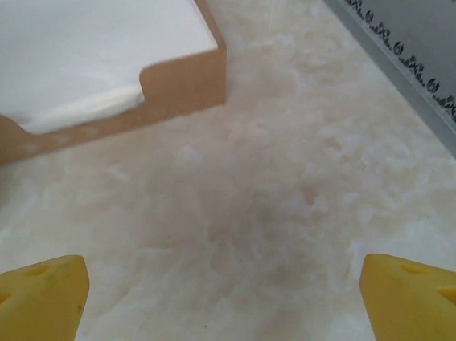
Looking at the image, does the brown cardboard carrier sit to the right of the end effector? Format: JSON
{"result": false}
Looking down the gripper's axis, how far ahead of the tips is the brown cardboard carrier (m)? Format: JSON
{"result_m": 0.156}
The brown cardboard carrier: how far above or below the gripper axis, as the wrist camera sees it (m)? Format: JSON Count down as positive.
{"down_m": -0.017}
